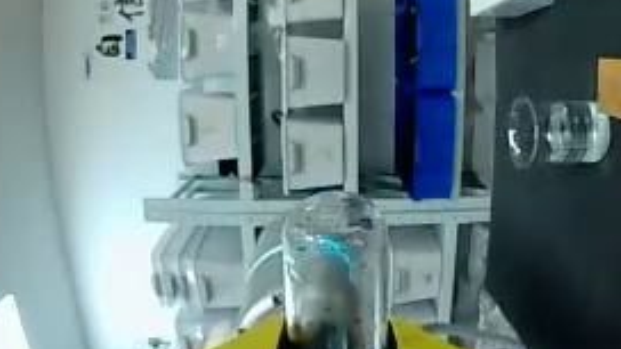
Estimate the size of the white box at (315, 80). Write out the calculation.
Real size ≈ 24.4 cm
Endpoints: (315, 39), (315, 106)
Size in pixels = 106 − 39 = 67 px
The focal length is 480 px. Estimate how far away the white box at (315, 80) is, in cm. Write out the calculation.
Depth = focal length × real size / size in pixels = 480 × 24.4 / 67 = 174.8 cm
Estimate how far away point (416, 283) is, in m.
2.001
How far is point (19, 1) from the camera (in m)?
2.048
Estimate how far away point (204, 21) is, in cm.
181.5
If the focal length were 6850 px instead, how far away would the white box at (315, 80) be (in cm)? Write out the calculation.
Depth = focal length × real size / size in pixels = 6850 × 24.4 / 67 = 2494.6 cm
